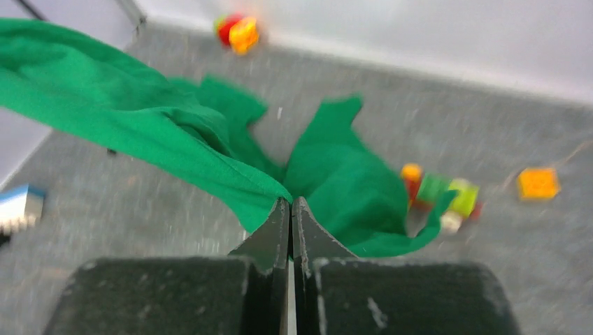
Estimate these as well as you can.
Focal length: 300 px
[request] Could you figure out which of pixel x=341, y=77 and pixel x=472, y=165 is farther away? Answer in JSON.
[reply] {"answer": "pixel x=341, y=77"}
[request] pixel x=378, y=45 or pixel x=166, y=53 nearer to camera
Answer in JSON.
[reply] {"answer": "pixel x=378, y=45"}
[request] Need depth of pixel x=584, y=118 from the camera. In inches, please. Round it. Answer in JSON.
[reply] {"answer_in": 17}
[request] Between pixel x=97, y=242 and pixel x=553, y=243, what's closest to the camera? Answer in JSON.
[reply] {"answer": "pixel x=553, y=243"}
